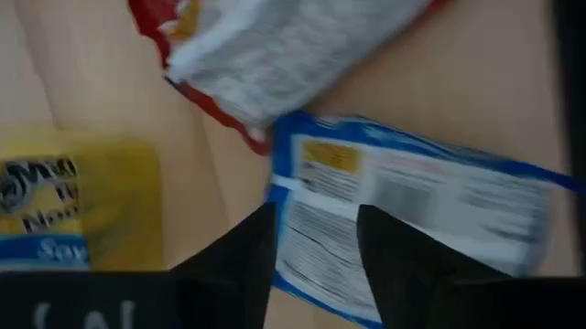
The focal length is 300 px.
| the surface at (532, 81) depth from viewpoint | 15.0 centimeters |
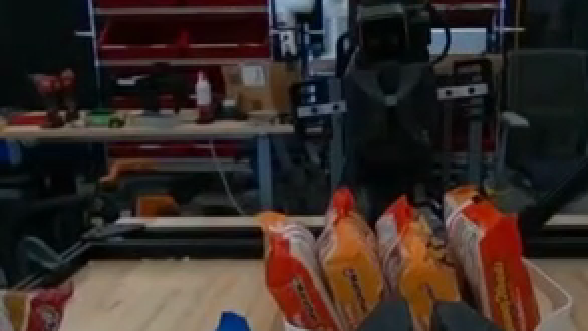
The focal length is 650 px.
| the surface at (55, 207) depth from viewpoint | 264.9 centimeters |
